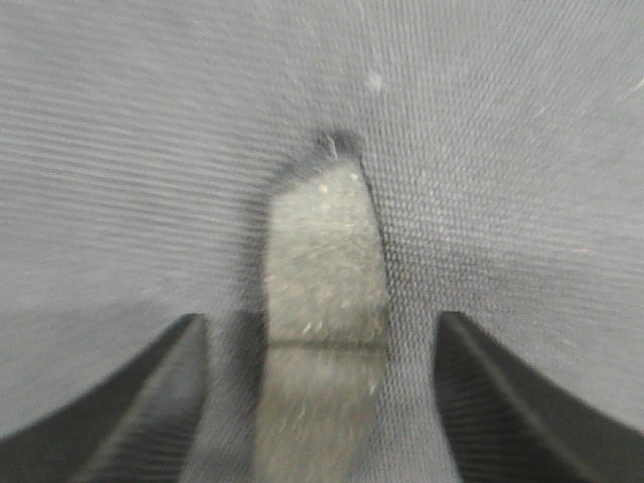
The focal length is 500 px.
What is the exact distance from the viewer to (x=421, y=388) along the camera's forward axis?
0.165m

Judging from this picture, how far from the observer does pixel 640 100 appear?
15.3 cm

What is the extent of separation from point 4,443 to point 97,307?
79 millimetres

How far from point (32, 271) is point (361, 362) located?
0.347 ft

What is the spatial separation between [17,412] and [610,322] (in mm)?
196

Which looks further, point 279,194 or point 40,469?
point 279,194

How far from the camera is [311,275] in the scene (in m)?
0.151

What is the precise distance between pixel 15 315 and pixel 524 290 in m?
0.162

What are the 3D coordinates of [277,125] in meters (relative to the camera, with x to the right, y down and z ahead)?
(-0.014, -0.030, 0.151)

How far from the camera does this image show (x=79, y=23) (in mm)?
144

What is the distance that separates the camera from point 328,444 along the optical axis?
155mm

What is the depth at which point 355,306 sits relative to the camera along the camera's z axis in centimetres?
15.1

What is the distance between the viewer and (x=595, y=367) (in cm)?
16.6

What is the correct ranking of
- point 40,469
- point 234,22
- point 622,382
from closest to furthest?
point 40,469, point 234,22, point 622,382

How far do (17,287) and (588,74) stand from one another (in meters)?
0.187

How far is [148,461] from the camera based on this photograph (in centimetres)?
8.6

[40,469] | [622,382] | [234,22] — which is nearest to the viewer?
[40,469]

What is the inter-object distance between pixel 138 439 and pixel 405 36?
0.411ft

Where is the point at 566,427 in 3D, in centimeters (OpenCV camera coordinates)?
(3.9, 3.2, 8.0)

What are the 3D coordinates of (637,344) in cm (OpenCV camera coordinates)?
(10.4, 4.0, 16.5)

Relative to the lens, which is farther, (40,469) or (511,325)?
(511,325)

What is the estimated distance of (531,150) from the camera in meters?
0.155

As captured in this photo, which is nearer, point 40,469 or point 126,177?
point 40,469
